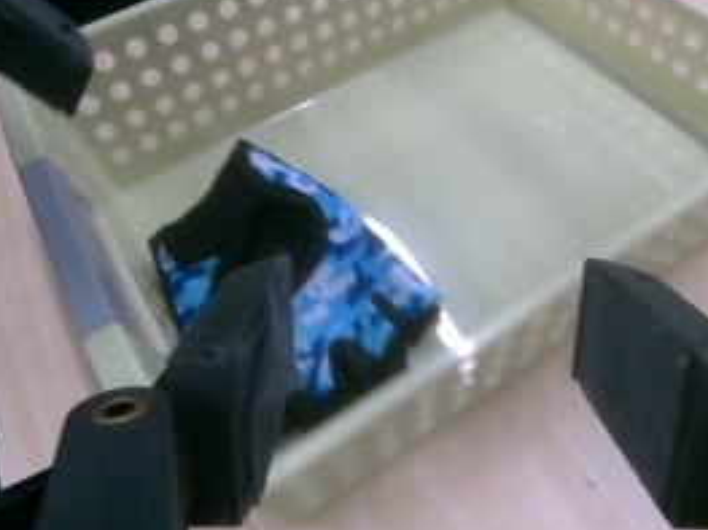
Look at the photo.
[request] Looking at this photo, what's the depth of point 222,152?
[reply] 31.5 cm
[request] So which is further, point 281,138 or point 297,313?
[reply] Point 281,138
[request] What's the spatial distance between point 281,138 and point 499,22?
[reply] 15.3 cm
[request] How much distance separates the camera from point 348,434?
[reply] 14.2 cm
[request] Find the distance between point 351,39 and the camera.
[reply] 31.7 cm
